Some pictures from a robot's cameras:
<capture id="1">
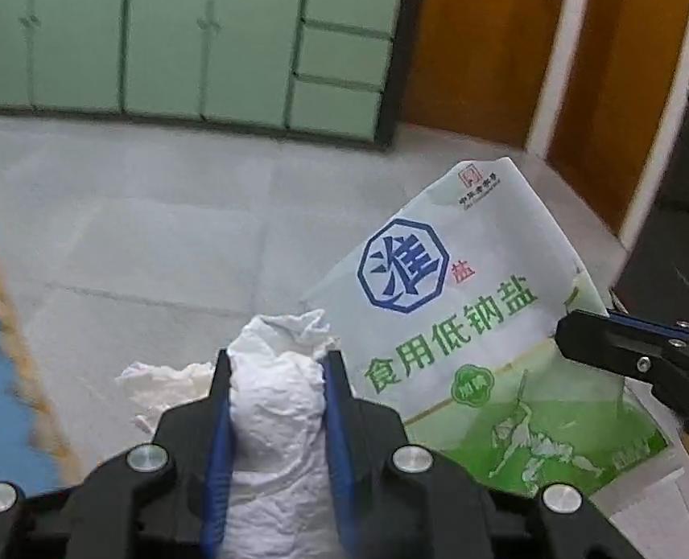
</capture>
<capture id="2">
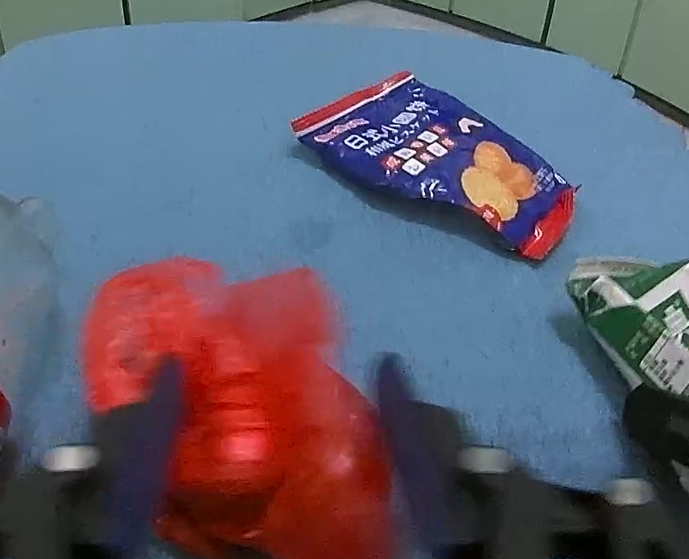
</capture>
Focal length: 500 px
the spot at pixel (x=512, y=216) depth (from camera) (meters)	0.20
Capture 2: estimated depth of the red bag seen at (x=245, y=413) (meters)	0.10
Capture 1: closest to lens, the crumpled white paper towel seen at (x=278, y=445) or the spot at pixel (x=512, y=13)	crumpled white paper towel seen at (x=278, y=445)
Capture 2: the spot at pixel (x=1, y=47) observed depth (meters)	1.00
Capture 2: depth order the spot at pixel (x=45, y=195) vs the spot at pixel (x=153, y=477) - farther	spot at pixel (x=45, y=195)
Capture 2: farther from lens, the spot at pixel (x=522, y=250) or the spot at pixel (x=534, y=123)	spot at pixel (x=534, y=123)
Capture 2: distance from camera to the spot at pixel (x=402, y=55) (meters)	0.34
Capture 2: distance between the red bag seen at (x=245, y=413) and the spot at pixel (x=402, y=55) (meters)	0.32
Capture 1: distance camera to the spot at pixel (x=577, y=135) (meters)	2.44
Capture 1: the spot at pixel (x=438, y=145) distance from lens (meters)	2.36
